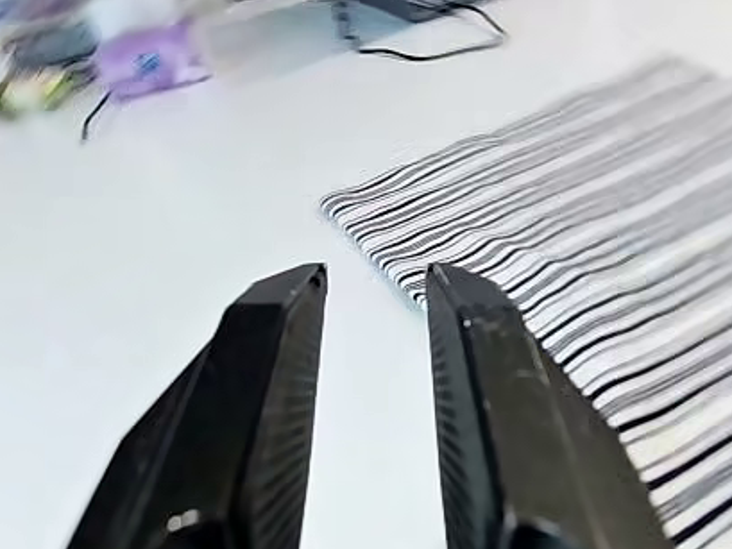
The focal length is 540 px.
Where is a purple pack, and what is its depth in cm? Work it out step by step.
Position in the image: (156, 59)
Edge pixels: (97, 74), (194, 50)
Size in pixels = sqrt((194 - 97)^2 + (74 - 50)^2) = 100 px
Actual size: about 11.5 cm
Depth = focal length * actual size / size in pixels = 540 * 11.5 / 100 = 62.1 cm
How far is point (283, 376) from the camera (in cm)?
6.8
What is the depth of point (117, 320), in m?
0.319
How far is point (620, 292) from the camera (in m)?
0.266
